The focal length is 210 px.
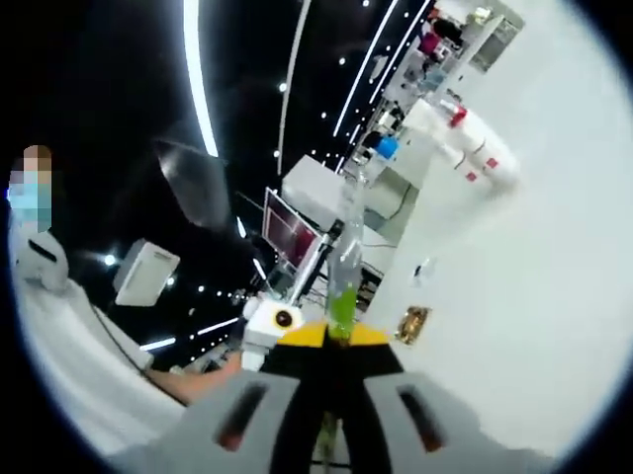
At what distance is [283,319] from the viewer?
8.85 inches

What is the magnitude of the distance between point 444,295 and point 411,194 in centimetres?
358.5

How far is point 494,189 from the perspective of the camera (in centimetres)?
24.3

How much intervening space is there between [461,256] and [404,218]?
3.03 m

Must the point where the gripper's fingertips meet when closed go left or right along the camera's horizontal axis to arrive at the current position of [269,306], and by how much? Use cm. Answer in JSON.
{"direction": "left", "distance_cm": 8.4}

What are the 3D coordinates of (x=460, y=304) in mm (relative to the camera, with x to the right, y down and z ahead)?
(163, 92, 210)

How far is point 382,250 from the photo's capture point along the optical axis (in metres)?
2.08

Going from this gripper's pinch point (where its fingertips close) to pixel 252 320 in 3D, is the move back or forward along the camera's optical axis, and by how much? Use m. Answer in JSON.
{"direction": "forward", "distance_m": 0.088}

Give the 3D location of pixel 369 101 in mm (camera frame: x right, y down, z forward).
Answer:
(1174, -3838, 5164)

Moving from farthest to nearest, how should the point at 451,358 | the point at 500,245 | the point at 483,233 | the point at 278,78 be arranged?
1. the point at 278,78
2. the point at 483,233
3. the point at 500,245
4. the point at 451,358

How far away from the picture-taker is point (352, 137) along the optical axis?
5639mm

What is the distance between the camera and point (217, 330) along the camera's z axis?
4714 mm

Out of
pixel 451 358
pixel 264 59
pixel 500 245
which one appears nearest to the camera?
pixel 451 358

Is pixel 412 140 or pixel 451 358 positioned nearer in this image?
pixel 451 358

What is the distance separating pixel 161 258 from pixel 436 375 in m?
2.90

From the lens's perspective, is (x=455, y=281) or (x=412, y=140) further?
(x=412, y=140)

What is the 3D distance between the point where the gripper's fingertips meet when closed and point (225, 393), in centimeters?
9.5

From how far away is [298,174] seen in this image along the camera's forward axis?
473.2cm

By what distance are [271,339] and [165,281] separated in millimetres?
3117

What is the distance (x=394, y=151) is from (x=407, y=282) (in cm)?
287.6

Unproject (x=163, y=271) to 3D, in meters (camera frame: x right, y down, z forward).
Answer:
(-2.245, 0.543, 2.098)

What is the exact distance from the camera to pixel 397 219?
11.382ft

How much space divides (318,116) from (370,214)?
103.24 inches

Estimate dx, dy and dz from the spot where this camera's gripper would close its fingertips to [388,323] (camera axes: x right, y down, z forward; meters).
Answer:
(0.098, 0.118, 0.222)

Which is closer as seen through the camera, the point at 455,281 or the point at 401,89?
the point at 455,281

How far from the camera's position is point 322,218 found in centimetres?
490.8

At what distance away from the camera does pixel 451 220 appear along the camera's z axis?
1.157 ft
